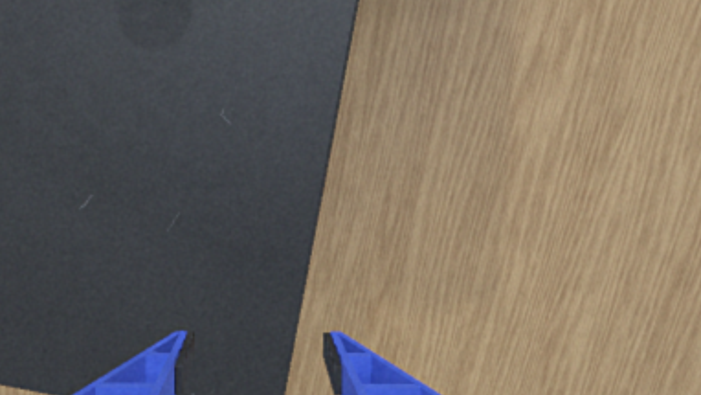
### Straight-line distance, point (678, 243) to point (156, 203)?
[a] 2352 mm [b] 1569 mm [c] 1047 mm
c

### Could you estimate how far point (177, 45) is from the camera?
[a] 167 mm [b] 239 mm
b

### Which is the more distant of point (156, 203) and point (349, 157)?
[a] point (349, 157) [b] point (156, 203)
a

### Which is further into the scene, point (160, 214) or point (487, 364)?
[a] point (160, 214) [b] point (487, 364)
b

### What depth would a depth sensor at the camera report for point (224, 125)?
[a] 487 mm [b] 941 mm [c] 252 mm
c

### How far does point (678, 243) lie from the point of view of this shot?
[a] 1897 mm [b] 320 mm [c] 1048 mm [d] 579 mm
c

